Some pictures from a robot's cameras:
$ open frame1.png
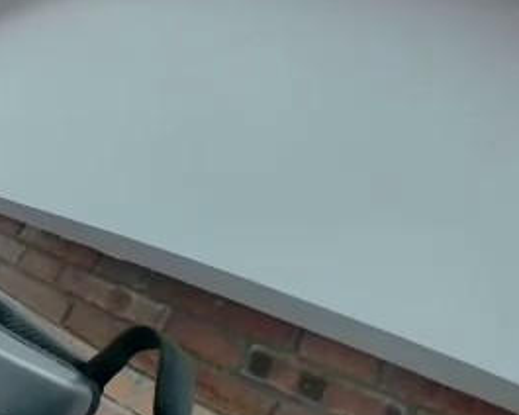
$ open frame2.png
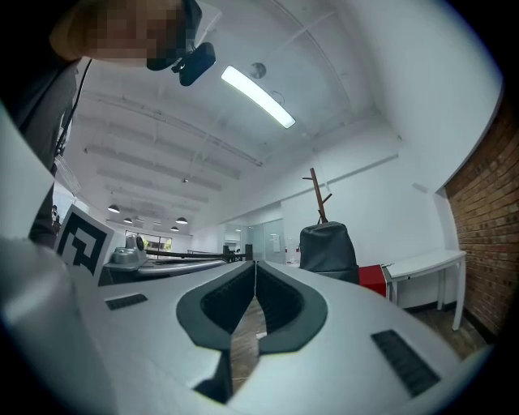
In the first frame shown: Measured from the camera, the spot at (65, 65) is 66.7 centimeters away.
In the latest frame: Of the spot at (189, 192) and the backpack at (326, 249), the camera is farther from the spot at (189, 192).
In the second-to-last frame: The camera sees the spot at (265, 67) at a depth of 56.1 centimeters.
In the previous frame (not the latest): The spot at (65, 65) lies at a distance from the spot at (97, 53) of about 9.1 centimeters.
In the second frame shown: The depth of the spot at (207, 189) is 472.8 centimeters.
